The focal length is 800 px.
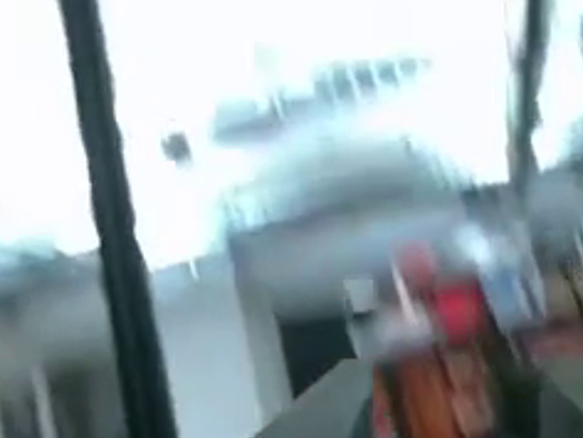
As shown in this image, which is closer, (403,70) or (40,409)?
(403,70)

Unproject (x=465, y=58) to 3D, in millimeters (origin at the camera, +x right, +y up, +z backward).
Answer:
(676, 618, -3059)

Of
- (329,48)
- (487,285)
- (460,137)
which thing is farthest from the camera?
(460,137)

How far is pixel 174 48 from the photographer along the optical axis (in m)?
2.936

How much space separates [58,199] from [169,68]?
0.813 meters

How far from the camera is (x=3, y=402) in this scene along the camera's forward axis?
4.050m

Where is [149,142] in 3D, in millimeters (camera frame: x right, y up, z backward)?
(-579, 316, -3427)

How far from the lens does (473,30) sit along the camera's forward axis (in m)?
2.910

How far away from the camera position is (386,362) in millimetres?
2807

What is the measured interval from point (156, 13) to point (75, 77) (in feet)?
6.712

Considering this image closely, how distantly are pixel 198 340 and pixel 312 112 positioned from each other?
1.581 meters

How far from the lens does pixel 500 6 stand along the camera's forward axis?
9.239 ft

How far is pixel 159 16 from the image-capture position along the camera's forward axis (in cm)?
279.1

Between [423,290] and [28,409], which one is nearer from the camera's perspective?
[423,290]

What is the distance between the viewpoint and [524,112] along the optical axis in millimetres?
3319

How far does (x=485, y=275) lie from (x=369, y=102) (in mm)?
1001

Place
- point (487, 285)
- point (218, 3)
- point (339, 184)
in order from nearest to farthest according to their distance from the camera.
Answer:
point (487, 285) → point (218, 3) → point (339, 184)

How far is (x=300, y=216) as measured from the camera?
164.34 inches

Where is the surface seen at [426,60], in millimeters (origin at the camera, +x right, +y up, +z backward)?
(529, 614, -3103)

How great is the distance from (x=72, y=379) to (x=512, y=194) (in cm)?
236.7

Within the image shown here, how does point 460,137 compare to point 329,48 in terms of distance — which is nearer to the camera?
point 329,48

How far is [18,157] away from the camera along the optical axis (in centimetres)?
316.3

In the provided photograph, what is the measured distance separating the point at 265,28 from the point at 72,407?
2.201 metres
